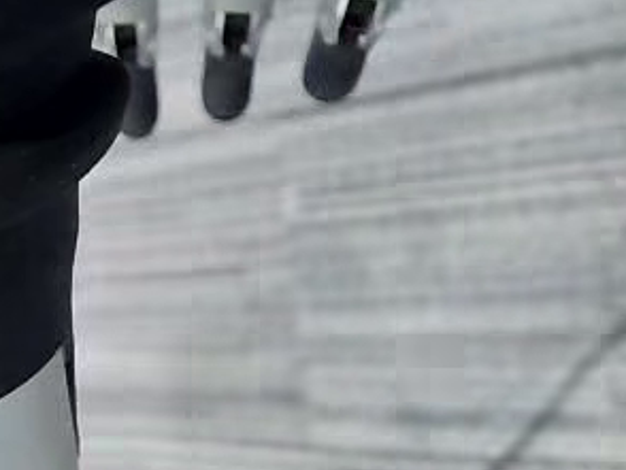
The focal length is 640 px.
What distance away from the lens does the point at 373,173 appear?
0.623 metres

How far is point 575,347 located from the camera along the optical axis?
0.586 meters

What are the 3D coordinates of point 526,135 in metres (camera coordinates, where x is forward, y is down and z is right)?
(0.587, -0.085, 0.174)

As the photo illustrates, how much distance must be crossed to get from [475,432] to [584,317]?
0.133 meters

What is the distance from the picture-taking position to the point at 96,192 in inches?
28.21

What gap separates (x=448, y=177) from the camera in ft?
1.987

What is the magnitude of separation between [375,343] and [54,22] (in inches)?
22.53

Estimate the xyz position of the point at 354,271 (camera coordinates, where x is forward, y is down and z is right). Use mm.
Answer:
(634, 34, 36)

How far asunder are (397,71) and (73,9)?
1.814 ft

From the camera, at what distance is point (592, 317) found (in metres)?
0.582

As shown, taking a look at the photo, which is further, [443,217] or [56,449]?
[443,217]

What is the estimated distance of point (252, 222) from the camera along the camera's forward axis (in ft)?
2.170

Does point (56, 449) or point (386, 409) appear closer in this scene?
point (56, 449)

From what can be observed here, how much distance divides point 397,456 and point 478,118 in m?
0.312

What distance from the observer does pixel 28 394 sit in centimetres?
17.7

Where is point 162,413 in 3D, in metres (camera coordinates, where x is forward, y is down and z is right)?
(0.706, 0.198, -0.166)

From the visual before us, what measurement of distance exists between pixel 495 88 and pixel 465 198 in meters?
0.098

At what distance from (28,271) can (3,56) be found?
4.9 centimetres

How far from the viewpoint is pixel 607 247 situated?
0.576m

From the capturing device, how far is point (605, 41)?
56.8 cm
